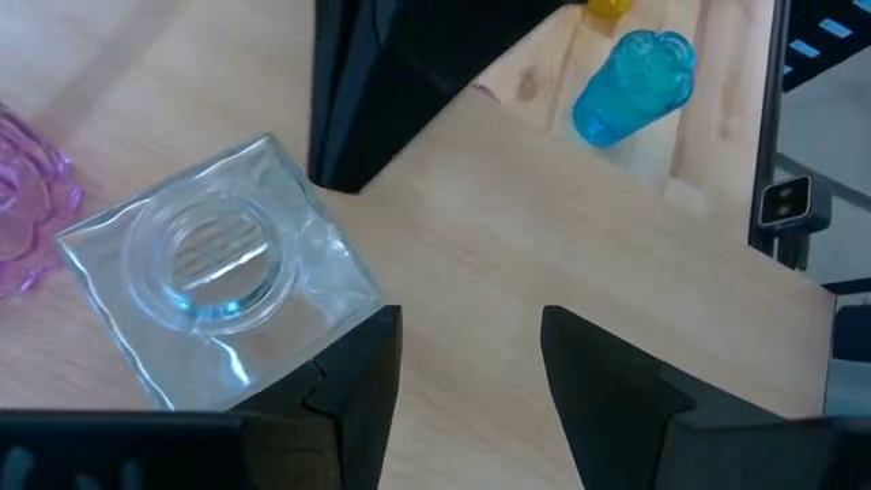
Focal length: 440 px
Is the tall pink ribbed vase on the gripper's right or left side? Left.
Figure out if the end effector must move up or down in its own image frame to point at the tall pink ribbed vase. Up.
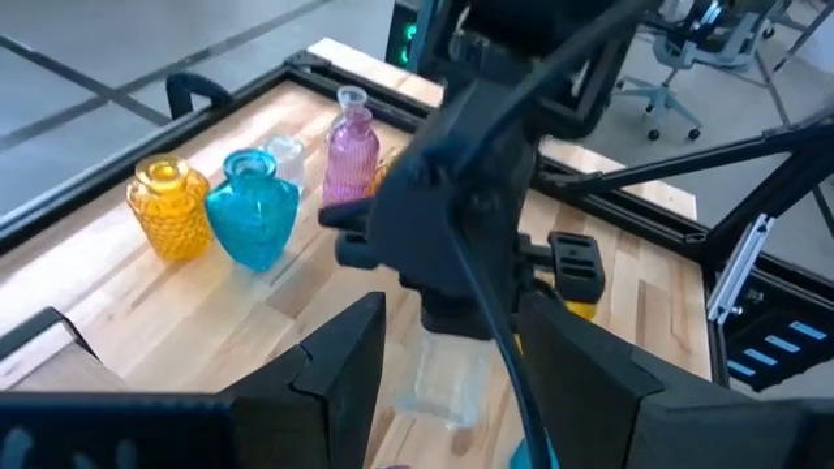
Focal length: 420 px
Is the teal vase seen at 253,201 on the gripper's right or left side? Left.
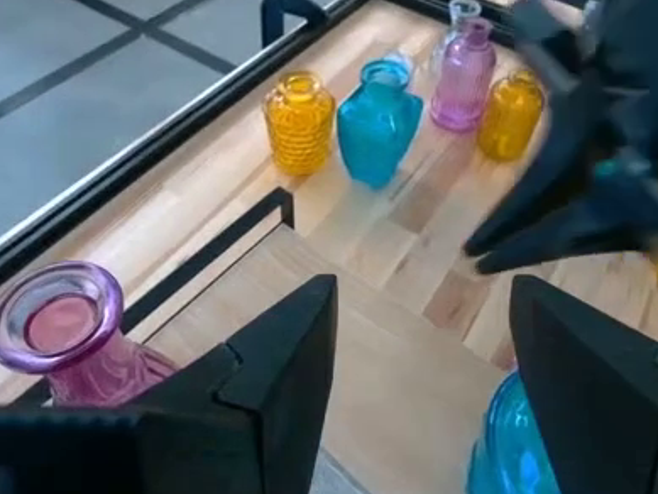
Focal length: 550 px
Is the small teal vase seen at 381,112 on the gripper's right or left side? Left.
